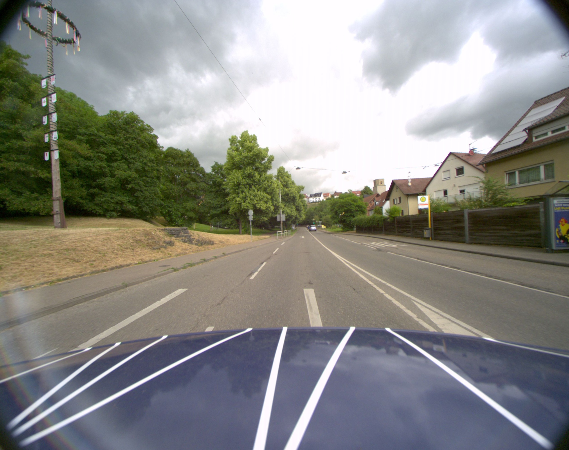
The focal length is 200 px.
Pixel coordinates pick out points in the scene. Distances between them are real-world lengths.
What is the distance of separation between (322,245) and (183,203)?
35930 mm

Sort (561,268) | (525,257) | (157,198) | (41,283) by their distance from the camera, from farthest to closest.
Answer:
(157,198) > (525,257) > (561,268) > (41,283)

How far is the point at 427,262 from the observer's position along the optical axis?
358 inches

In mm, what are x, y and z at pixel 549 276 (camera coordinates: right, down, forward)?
(7954, 1474, 6018)

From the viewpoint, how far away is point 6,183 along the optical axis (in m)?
16.5

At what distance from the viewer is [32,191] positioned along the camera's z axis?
734 inches

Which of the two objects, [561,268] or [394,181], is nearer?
[561,268]

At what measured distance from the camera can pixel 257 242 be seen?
2030 cm

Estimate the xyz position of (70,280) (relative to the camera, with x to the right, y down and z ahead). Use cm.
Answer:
(-654, 161, 606)

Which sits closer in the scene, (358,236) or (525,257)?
(525,257)

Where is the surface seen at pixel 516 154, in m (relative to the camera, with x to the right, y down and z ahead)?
(18.24, -5.74, 15.77)

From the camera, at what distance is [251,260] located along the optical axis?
10481 millimetres

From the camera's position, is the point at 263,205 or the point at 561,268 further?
the point at 263,205

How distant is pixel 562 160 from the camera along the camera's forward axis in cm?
1369

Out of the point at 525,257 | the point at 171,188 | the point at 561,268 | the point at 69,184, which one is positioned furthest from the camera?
the point at 171,188

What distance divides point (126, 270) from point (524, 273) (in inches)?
550

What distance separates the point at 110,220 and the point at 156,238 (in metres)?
18.3

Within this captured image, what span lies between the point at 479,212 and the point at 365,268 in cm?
884

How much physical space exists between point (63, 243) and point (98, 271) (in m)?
2.77

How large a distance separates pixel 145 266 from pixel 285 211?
109ft

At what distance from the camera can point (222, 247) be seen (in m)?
15.4

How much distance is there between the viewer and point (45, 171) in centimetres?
1768

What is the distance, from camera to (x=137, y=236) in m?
10.5
